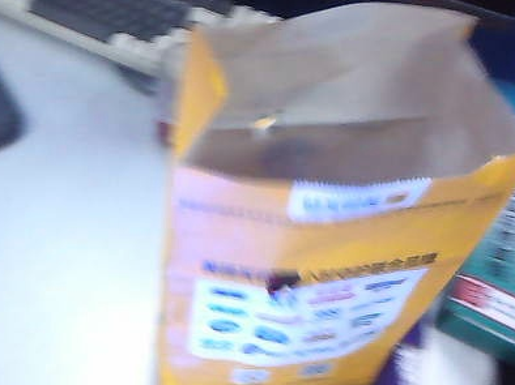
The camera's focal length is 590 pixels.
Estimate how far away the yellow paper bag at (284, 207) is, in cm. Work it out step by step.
Physical size ~ 14.8 cm
Endpoints: (168, 201), (494, 218)
Size in pixels = sqrt((494 - 168)**2 + (218 - 201)**2) = 326 px
Distance = focal length * physical size / size in pixels = 590 * 14.8 / 326 = 26.8 cm
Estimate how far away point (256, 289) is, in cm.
29.1
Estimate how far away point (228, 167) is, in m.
0.231
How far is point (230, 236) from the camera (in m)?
0.257
